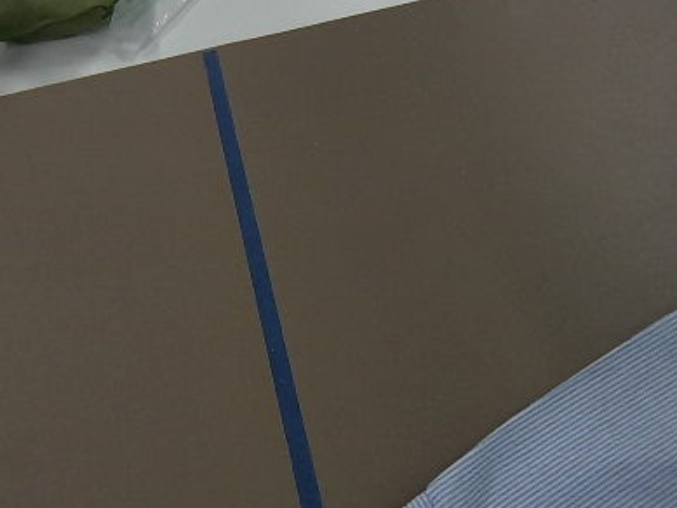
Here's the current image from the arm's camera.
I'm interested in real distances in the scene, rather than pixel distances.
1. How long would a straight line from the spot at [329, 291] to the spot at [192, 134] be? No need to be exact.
6 in
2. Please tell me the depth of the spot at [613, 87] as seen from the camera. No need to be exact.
20 in
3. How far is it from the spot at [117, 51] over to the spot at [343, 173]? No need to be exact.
13 in
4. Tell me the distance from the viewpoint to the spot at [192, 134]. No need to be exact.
20 in
